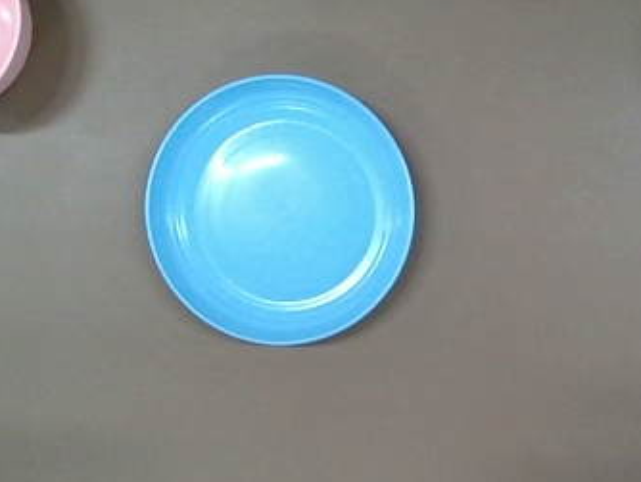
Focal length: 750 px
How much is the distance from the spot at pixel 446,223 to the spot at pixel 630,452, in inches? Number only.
9.1
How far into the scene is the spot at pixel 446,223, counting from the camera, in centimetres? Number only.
56.5
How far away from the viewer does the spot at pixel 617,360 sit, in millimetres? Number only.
551
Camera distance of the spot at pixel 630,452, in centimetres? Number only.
55.1
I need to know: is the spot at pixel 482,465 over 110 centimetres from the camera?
no
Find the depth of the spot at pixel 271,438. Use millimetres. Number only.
585
